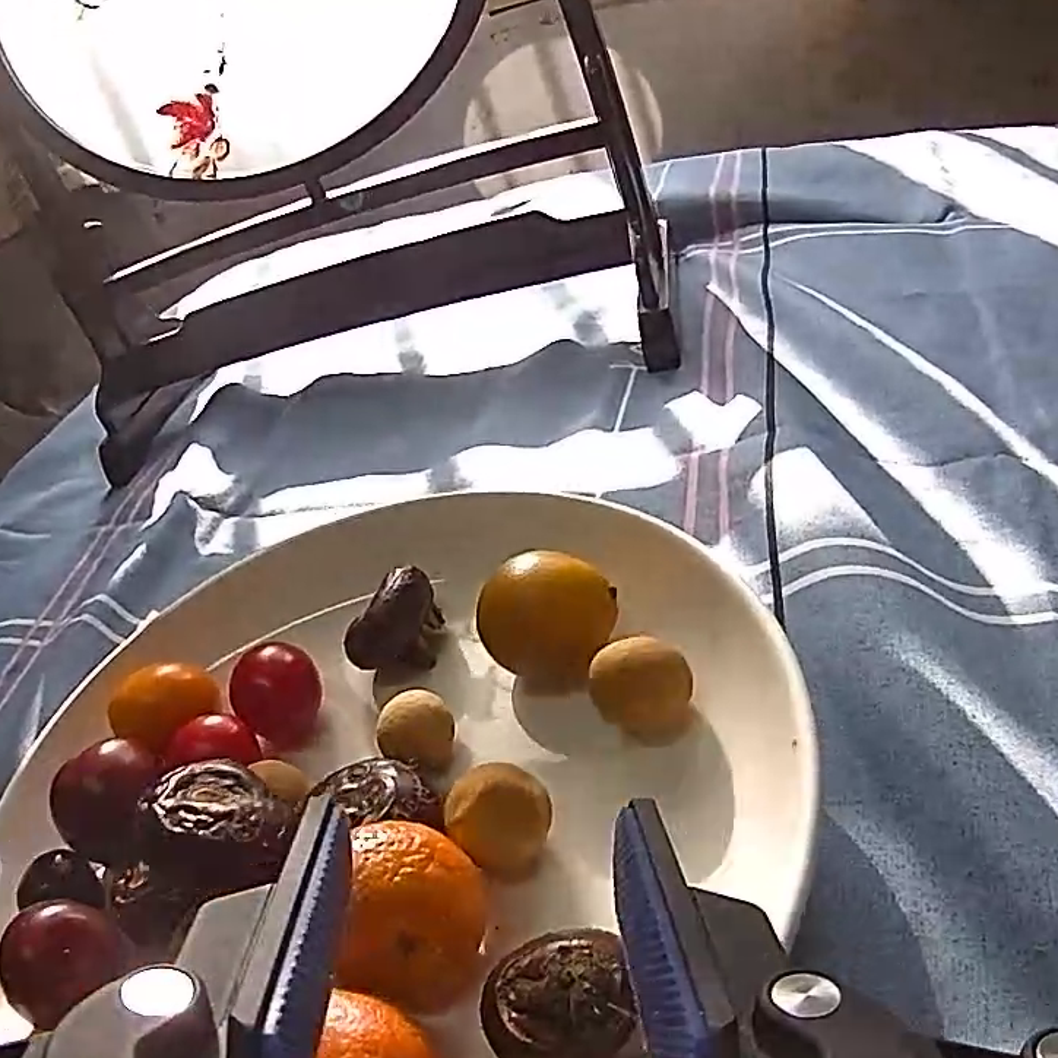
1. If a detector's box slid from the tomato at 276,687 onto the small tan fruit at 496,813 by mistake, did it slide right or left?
right
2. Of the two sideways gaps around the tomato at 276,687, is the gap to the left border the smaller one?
yes
